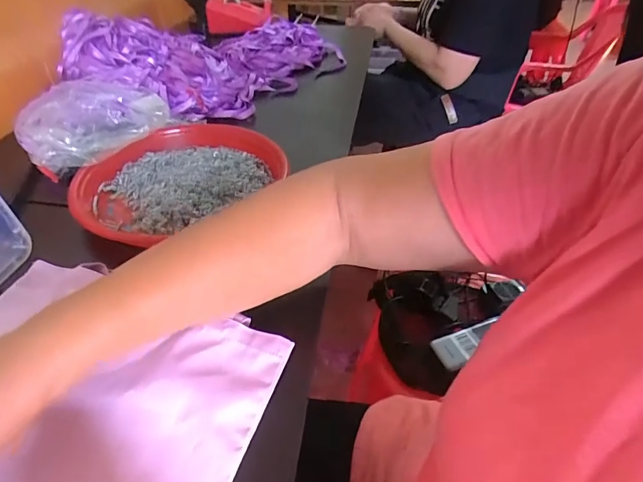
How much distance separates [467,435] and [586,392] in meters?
0.075

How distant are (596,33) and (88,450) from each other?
2.089 meters

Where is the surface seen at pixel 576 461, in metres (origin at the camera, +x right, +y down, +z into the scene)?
(0.112, 0.097, 0.193)

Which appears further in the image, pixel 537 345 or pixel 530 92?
pixel 530 92

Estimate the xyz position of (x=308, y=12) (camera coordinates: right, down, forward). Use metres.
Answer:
(-0.048, -0.817, 1.531)

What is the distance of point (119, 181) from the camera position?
503 mm

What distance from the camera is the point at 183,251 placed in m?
0.299

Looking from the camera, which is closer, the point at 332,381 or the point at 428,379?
the point at 428,379

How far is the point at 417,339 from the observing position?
65.6 cm

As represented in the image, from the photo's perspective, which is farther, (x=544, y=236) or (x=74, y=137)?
(x=74, y=137)

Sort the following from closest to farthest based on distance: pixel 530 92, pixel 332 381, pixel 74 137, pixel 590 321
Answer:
pixel 590 321
pixel 74 137
pixel 332 381
pixel 530 92

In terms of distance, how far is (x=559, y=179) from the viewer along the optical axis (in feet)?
0.724

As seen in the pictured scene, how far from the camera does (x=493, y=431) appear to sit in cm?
23.2

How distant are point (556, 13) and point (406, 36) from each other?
143.6 cm

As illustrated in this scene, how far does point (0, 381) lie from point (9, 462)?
7.9 cm

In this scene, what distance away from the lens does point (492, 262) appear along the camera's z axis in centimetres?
26.8

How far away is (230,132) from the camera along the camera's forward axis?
22.21 inches

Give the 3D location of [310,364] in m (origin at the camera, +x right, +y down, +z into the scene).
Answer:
(-0.033, 0.370, 1.282)

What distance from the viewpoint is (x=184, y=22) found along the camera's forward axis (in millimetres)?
1080

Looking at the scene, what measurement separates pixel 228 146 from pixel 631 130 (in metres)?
0.463

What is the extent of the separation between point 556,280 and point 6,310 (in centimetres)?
40.4

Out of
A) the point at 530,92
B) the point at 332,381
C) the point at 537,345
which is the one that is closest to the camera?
the point at 537,345

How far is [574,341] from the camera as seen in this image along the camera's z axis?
21.0 cm
